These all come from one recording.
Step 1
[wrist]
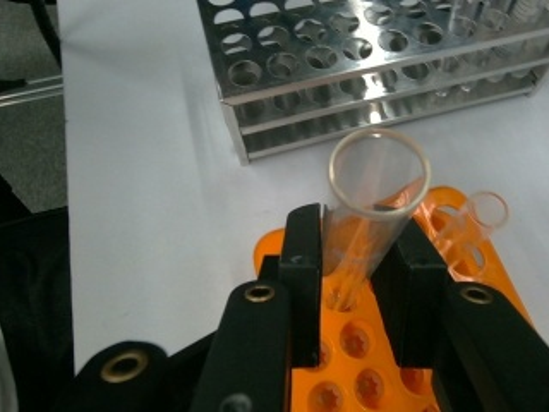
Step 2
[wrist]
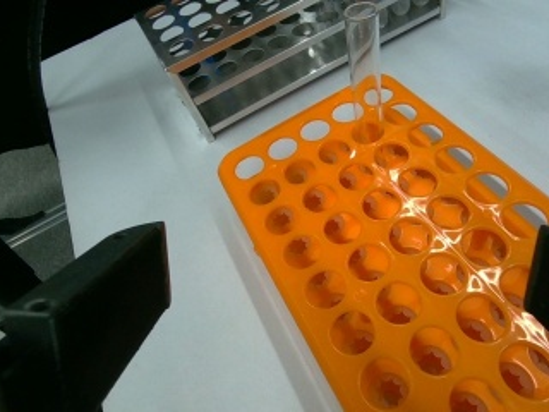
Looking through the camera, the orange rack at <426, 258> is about 16 cm away.
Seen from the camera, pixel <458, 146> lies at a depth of 18 cm.
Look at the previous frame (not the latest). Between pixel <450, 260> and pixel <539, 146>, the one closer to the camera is pixel <450, 260>.
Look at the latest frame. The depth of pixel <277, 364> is 20 cm.
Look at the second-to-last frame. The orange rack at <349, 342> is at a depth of 18 cm.
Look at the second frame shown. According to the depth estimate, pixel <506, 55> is 28 cm from the camera.
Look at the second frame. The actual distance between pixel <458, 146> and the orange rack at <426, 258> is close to 7 cm.
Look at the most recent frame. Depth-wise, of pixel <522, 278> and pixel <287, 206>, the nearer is pixel <522, 278>.
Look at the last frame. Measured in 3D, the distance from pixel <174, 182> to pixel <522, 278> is 24 cm.
